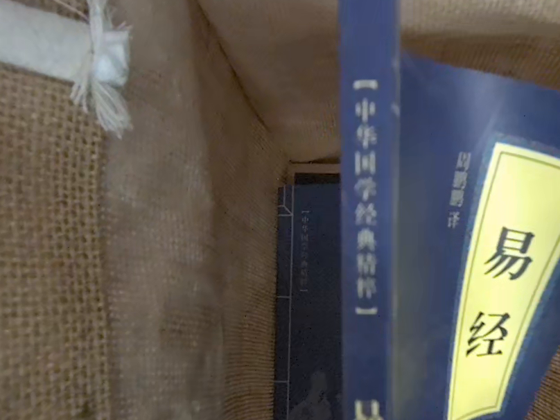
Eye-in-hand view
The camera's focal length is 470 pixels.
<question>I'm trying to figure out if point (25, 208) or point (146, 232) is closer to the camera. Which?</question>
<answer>Of point (25, 208) and point (146, 232), the camera is closer to point (25, 208).</answer>
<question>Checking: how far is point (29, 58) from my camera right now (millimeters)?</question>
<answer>Point (29, 58) appears at a camera distance of 133 millimetres.</answer>
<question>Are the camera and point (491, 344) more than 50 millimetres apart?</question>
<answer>yes</answer>
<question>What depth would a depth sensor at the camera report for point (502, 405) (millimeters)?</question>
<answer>The estimated depth of point (502, 405) from the camera is 120 millimetres.</answer>
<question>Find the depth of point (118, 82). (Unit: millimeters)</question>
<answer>From the viewpoint of this photo, point (118, 82) is 143 millimetres away.</answer>
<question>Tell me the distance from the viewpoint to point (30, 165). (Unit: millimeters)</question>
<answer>The distance from the camera to point (30, 165) comes out to 132 millimetres.</answer>
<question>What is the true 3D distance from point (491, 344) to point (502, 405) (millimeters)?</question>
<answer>A string stretched from point (491, 344) to point (502, 405) would measure 20 millimetres.</answer>
